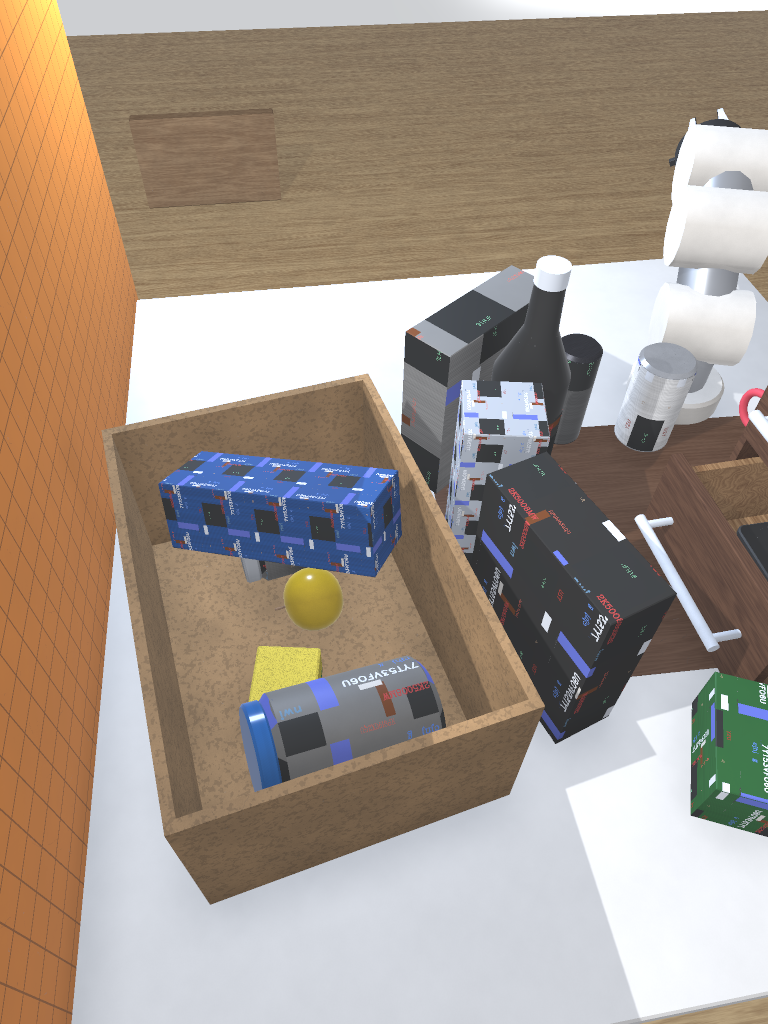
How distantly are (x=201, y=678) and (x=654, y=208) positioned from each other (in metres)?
2.93

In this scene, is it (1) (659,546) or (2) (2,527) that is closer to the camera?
(2) (2,527)

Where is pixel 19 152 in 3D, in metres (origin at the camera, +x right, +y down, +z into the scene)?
(-0.315, -0.311, 0.637)

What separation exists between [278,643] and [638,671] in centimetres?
35.3

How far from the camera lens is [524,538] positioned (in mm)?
585

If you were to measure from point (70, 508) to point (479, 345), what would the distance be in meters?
0.42

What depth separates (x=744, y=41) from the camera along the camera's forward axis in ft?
14.01

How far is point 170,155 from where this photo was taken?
2.76m

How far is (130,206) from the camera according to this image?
290.5cm

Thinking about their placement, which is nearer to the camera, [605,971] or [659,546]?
[605,971]

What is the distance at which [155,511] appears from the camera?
0.77 meters

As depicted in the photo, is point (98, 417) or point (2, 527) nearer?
point (2, 527)

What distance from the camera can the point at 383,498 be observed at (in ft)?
1.99

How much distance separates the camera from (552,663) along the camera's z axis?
61.6 centimetres

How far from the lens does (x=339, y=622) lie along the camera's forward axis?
2.441ft

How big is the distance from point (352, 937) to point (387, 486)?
0.35 metres

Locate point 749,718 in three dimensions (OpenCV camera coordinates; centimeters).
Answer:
(30.7, 17.4, 61.9)
